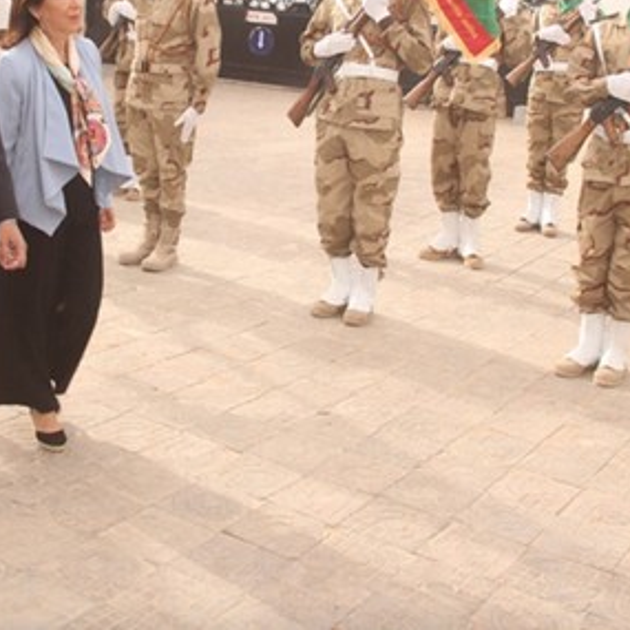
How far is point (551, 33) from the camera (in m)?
8.39
